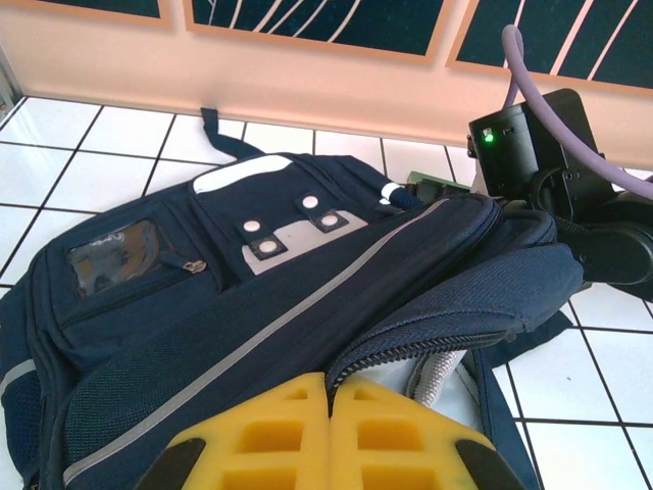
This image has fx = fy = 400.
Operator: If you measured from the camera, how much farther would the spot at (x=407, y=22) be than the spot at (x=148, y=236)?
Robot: 11.5 centimetres
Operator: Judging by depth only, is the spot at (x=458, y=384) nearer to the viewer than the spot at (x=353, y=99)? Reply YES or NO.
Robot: YES
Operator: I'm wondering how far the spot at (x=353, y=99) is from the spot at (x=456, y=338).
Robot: 55.7 centimetres
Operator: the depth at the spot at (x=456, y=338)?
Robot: 8.9 centimetres
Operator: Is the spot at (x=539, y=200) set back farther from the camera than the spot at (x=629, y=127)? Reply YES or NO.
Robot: NO
